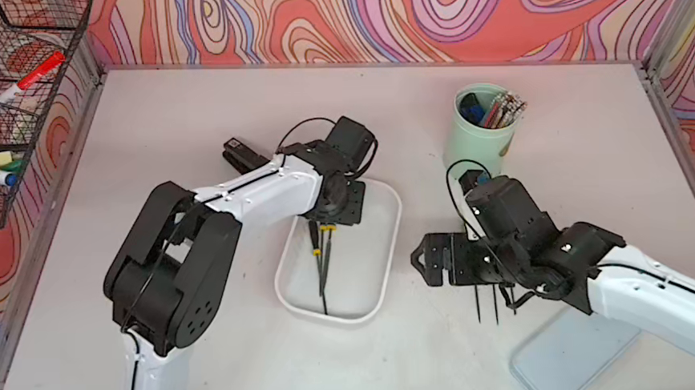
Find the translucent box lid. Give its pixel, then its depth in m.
(556, 363), 0.828 m
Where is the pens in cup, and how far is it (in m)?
(507, 106), 0.918 m
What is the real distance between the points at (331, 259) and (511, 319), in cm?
29.2
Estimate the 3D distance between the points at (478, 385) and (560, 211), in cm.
34.0
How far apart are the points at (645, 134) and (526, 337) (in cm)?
50.3
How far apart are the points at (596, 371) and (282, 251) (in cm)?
47.7
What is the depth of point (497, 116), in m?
0.926
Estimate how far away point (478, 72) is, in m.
1.216
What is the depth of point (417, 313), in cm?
90.2
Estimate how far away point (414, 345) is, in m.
0.869
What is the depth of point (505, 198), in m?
0.641
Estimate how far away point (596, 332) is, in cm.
85.6
